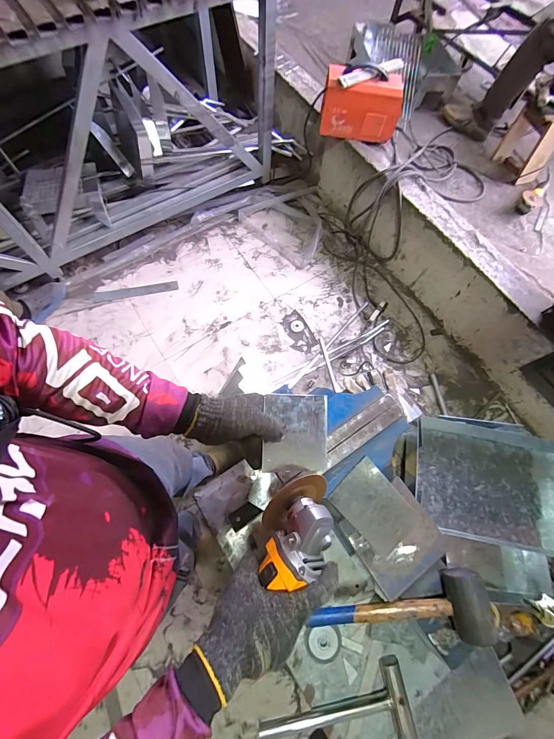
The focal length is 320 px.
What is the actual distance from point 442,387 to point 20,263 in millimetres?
1891

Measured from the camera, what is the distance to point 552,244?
53.81 inches

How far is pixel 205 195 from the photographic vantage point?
1.60 metres

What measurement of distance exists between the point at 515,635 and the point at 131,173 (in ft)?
7.85

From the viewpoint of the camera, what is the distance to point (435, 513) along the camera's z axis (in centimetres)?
69.2

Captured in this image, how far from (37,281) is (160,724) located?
1.66 metres

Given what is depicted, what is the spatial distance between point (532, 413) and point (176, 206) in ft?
6.20

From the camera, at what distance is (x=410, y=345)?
149.5 centimetres

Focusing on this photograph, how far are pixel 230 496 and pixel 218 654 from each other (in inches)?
16.83

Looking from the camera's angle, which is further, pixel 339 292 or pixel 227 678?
pixel 339 292

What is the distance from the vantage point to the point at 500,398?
1399 millimetres

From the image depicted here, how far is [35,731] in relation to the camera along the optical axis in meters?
0.20

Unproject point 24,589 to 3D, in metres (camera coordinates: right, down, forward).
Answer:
(-0.174, 0.152, 0.217)

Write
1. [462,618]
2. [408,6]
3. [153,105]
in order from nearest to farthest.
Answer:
[462,618]
[153,105]
[408,6]

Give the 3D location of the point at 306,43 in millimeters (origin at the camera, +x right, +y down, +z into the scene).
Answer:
(153, -1678, 1621)

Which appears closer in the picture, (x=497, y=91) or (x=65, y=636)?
(x=65, y=636)

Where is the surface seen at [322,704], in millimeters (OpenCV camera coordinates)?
(91, 662, 623)

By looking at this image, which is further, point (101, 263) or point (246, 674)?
point (101, 263)

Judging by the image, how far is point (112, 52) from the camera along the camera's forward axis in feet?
5.04

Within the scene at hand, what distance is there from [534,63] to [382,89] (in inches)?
25.09

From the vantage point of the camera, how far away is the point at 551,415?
50.12 inches

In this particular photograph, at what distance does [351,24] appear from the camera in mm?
1530

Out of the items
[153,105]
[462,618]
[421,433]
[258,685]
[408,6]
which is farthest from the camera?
[408,6]
